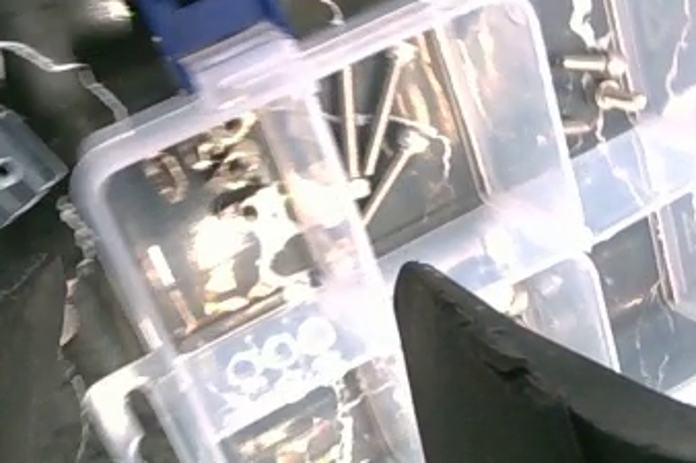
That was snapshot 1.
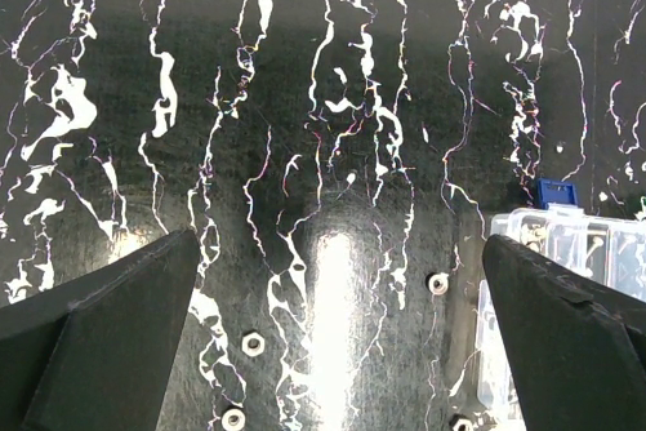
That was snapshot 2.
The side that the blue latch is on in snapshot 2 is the right.
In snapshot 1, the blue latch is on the left.
